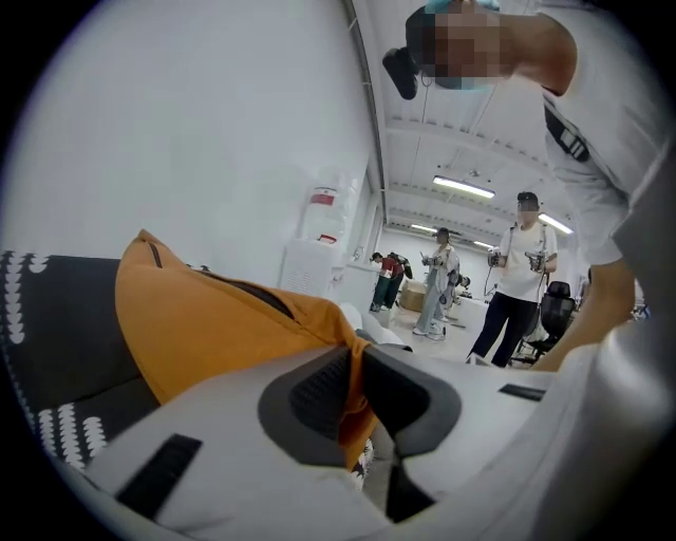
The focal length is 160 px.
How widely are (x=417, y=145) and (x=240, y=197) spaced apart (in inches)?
108.82

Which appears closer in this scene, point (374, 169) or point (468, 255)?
point (374, 169)

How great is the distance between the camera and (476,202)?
275.7cm

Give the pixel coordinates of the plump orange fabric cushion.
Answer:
(210, 316)

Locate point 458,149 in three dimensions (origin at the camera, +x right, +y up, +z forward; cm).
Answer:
(171.1, 177.0, 176.1)

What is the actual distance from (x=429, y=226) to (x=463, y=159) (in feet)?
6.932

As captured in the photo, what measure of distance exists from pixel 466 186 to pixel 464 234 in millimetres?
1842

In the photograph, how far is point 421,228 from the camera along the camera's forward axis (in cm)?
393.2

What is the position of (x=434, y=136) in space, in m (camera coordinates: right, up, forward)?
(1.175, 1.713, 1.579)

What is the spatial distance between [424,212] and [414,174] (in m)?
1.310

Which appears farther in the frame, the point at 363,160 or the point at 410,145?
the point at 410,145

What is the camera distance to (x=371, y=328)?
1140 mm

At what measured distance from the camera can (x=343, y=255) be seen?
0.942 metres

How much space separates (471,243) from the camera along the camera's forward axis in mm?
3859

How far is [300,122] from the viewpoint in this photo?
0.627 m

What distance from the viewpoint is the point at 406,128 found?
163.9cm

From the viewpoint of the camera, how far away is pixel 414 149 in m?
2.172

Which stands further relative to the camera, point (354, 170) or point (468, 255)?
point (468, 255)
